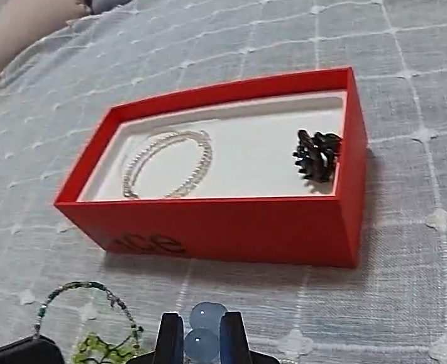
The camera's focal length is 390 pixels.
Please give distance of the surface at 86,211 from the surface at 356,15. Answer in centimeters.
approximately 31.3 centimeters

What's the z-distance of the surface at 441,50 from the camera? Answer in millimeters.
approximately 267 millimeters

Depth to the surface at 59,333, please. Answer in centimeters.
approximately 23.5 centimeters

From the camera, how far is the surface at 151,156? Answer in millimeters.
approximately 254 millimeters

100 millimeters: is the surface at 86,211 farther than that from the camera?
yes

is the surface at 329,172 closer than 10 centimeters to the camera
no

